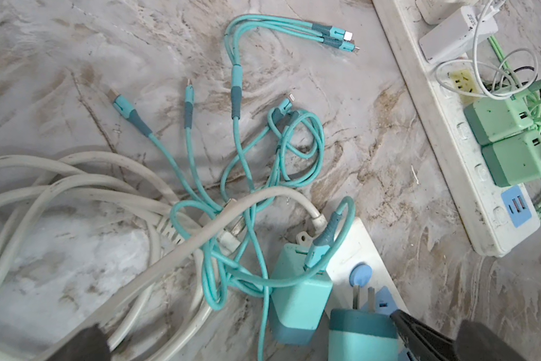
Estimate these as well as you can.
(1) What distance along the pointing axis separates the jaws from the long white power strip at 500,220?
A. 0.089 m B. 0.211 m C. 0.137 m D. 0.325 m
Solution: B.
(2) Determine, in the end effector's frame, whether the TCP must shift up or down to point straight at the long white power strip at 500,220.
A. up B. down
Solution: B.
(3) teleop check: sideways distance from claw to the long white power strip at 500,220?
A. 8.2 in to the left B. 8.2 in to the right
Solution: B.
